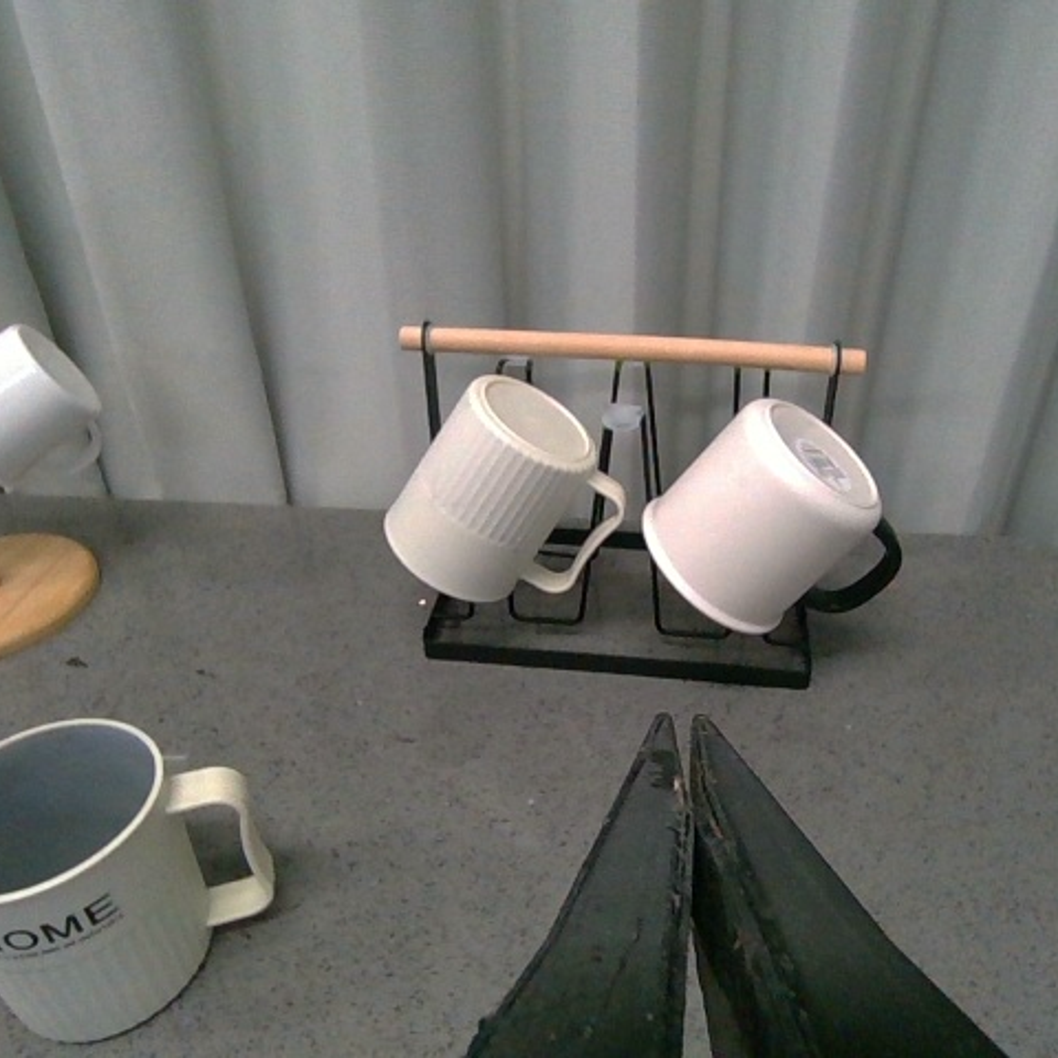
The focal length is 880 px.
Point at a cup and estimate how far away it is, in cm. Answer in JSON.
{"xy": [49, 854], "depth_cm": 33.7}
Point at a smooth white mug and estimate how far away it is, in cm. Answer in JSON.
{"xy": [9, 402], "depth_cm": 47.7}
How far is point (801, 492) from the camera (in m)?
0.402
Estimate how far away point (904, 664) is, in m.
0.515
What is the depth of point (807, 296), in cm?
56.0
